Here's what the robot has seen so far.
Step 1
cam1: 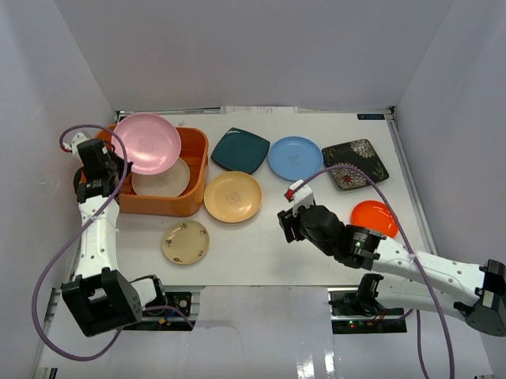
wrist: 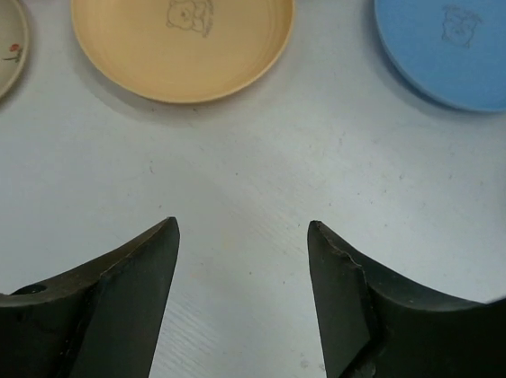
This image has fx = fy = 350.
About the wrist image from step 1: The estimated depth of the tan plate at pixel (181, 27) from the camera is 33.8 centimeters.
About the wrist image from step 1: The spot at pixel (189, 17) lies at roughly 34.1 centimeters from the camera.
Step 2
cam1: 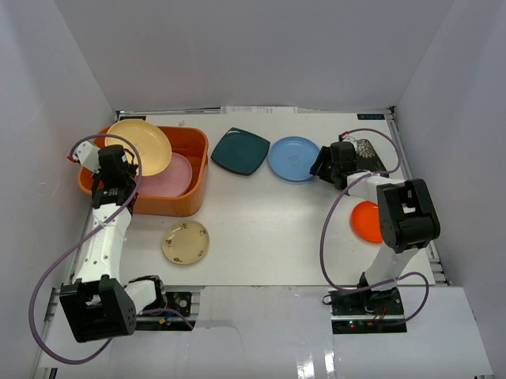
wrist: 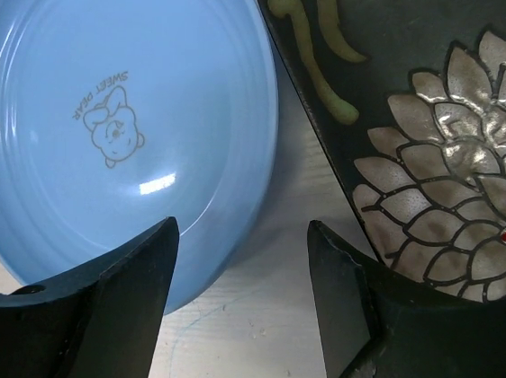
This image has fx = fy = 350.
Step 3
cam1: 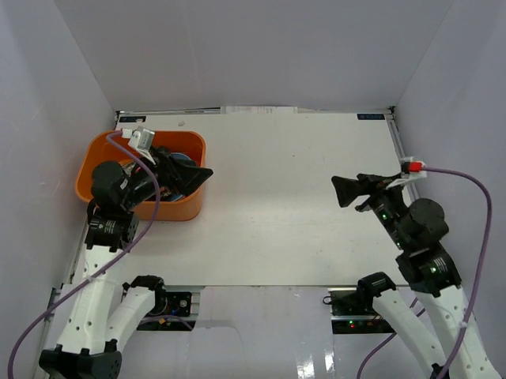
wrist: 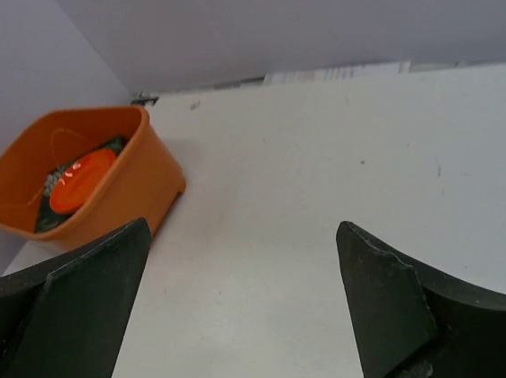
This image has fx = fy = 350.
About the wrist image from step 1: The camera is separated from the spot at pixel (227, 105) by 32.5 centimeters.
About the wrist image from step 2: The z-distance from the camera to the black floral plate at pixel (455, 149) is 12.5 centimeters.
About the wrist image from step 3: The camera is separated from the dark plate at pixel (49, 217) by 64.4 centimeters.
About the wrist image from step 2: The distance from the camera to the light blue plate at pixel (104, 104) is 19.3 centimeters.
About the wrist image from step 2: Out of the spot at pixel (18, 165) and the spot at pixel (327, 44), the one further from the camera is the spot at pixel (18, 165).
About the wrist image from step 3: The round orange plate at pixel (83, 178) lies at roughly 67.6 centimeters from the camera.
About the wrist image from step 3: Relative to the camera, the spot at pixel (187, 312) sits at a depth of 52.3 centimeters.
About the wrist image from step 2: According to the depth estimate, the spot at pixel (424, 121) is 12.7 centimeters from the camera.
